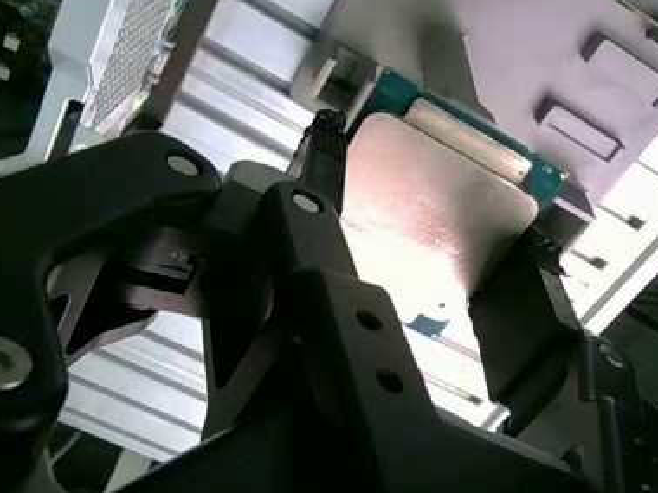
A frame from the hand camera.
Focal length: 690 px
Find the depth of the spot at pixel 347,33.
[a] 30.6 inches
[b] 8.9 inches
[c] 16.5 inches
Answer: c
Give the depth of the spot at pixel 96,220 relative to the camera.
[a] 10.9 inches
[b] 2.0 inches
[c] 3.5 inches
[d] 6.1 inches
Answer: c
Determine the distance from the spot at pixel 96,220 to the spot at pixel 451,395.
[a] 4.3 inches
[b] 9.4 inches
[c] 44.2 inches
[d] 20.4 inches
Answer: d
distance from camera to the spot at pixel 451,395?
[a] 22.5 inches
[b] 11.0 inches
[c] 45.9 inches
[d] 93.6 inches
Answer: a
